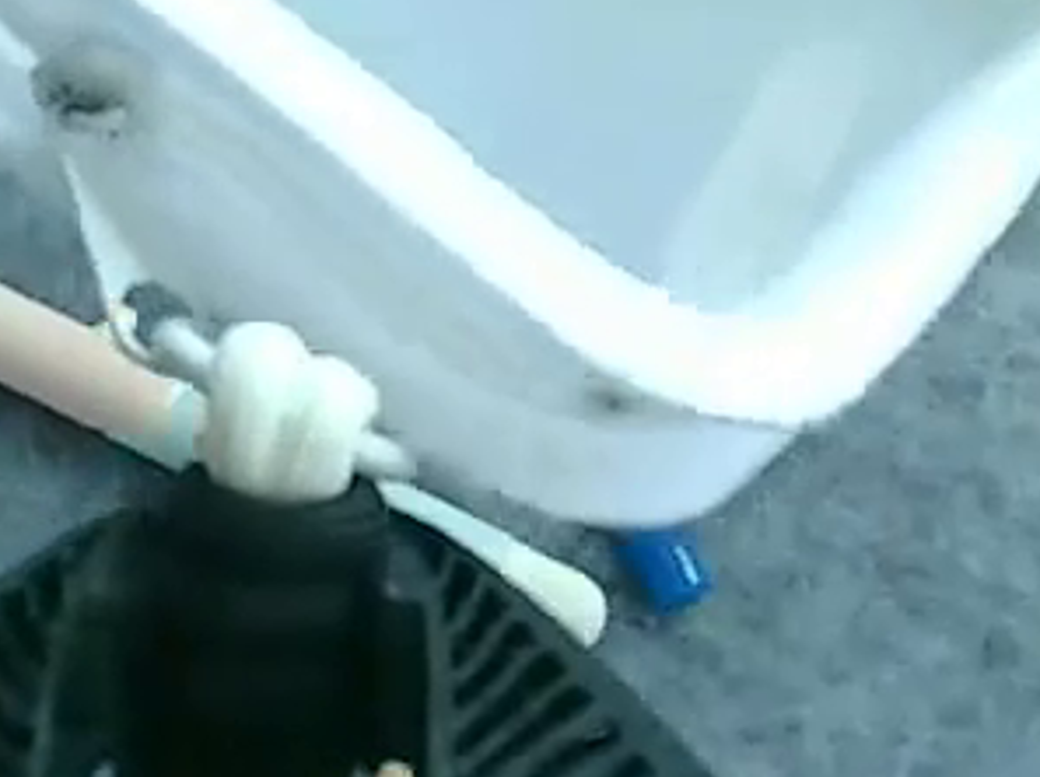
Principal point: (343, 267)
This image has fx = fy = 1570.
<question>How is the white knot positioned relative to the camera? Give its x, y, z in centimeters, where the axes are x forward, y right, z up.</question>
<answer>(12.0, -0.4, -1.1)</answer>
